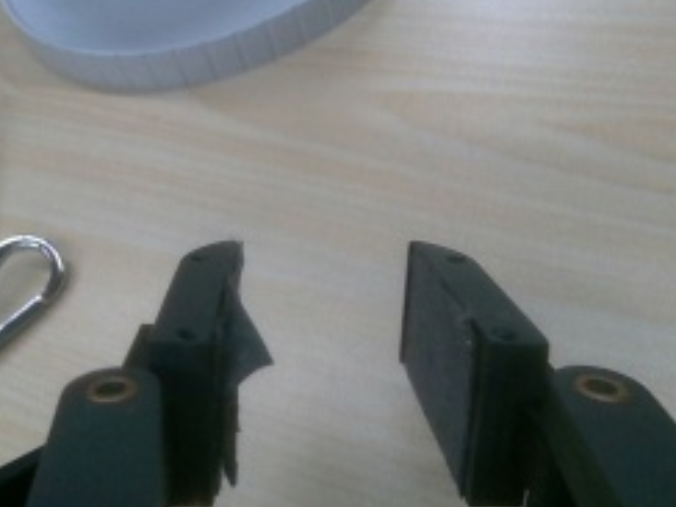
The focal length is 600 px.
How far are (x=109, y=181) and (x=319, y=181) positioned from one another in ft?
0.216

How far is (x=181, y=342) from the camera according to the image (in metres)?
0.073

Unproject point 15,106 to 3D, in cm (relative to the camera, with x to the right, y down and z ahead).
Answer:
(-11.5, -5.3, 20.2)

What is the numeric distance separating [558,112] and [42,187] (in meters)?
0.153

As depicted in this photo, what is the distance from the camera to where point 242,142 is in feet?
0.585

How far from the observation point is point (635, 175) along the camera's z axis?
0.510 feet

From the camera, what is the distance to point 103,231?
17.0cm

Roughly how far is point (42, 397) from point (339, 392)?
76 millimetres

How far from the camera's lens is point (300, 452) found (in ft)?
0.433

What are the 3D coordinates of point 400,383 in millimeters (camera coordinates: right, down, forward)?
(13, 29, 137)

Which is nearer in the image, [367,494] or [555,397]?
[555,397]

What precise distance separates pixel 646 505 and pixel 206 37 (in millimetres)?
170

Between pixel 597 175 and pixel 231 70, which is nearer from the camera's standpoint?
pixel 597 175

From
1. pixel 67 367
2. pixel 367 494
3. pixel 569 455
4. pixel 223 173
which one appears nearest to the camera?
pixel 569 455

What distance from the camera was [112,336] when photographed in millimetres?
152

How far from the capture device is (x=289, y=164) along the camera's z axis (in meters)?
0.172

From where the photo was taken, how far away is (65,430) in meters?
0.061

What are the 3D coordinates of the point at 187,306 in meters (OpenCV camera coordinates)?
(-0.021, 0.007, 0.081)

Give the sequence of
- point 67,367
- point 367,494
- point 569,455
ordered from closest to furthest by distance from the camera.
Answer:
point 569,455, point 367,494, point 67,367

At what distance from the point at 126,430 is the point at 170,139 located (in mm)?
137

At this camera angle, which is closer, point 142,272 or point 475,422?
point 475,422

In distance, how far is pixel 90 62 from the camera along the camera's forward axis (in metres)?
0.192

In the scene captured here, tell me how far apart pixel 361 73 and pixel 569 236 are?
0.078 metres
